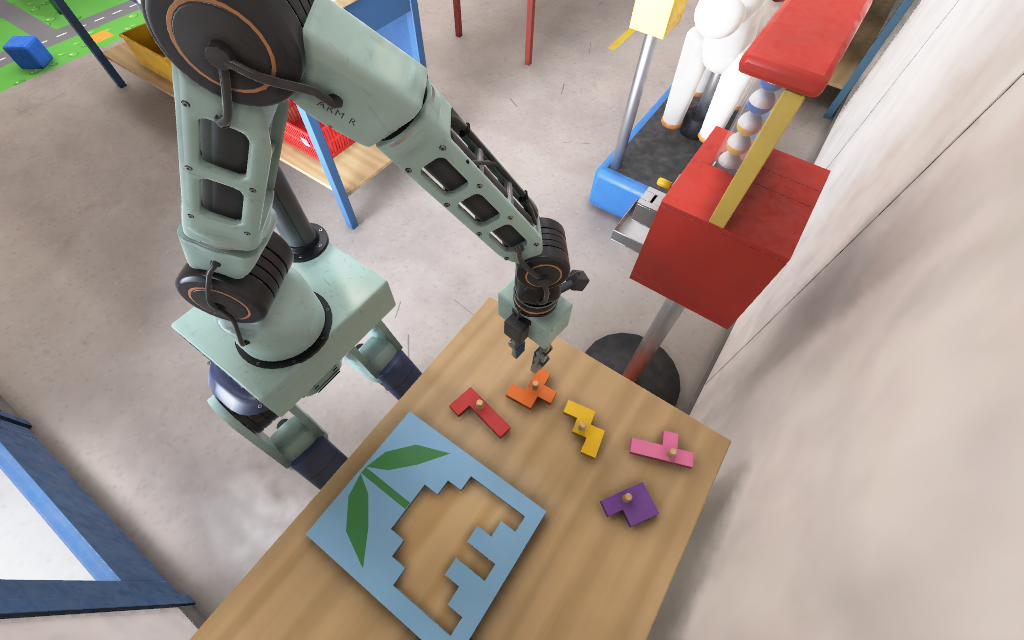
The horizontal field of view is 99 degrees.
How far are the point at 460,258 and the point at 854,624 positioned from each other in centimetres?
186.1

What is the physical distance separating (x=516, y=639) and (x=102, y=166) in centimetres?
302.7

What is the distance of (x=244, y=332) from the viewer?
23.91 inches

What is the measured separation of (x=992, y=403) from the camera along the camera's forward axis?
36.8 cm

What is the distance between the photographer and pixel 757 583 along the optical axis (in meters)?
0.55

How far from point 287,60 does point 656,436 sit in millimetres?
780

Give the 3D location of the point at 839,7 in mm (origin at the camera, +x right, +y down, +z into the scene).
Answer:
(519, -495, 699)

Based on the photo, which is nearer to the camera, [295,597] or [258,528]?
[295,597]

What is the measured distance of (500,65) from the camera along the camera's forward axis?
114.74 inches

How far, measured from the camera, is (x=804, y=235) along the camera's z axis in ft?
4.96

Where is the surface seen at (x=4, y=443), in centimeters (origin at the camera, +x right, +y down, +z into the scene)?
(-160.0, 38.9, 139.1)

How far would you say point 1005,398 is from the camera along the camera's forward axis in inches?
14.13

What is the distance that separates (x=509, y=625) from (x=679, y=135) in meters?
2.26

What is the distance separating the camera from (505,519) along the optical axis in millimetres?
734

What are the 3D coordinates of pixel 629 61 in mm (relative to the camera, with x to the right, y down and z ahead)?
(793, -1745, 2977)

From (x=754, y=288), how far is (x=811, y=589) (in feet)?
1.98

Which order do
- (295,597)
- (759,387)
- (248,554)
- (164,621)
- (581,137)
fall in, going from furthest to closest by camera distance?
1. (581,137)
2. (248,554)
3. (164,621)
4. (759,387)
5. (295,597)

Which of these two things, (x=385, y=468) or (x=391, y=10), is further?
(x=391, y=10)

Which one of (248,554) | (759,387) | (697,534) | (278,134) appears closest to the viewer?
(278,134)

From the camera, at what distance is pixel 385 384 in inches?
41.17

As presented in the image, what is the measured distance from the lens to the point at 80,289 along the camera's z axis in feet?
6.33

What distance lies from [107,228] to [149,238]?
0.23 m

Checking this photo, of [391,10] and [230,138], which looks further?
[391,10]
